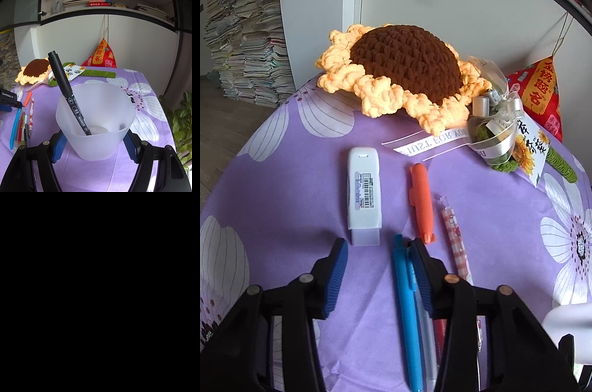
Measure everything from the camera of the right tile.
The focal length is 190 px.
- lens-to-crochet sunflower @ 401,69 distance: 13.5 cm.
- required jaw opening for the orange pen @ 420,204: 1.7 cm.
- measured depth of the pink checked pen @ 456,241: 13.0 cm.
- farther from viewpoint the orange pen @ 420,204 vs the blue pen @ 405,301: The orange pen.
